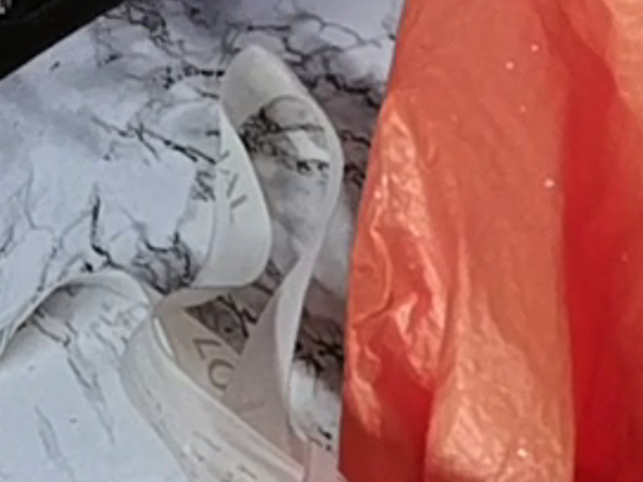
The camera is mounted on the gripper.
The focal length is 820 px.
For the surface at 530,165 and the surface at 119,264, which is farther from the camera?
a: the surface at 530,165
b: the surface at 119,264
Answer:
b
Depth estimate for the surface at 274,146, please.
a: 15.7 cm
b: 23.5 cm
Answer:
b
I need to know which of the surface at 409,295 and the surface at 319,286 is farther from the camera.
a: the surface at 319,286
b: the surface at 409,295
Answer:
a
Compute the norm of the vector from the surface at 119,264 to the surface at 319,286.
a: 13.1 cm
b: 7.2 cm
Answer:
b
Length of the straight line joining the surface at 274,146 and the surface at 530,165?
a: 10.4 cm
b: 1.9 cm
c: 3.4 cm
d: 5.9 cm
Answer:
a
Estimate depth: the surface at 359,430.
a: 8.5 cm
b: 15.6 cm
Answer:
b
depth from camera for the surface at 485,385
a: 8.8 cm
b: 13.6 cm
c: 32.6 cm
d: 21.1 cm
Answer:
b
